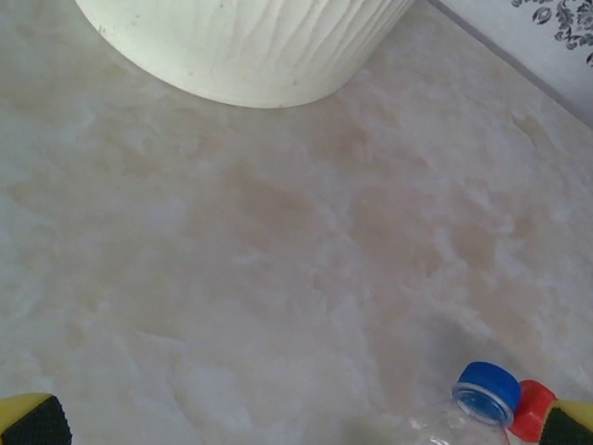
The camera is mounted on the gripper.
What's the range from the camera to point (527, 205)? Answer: 36.4 cm
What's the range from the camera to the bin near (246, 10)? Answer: 23.4 cm
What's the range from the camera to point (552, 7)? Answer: 39.8 cm
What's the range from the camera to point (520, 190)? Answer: 36.9 cm
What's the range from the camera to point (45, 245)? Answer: 23.0 cm
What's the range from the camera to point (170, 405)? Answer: 21.8 cm
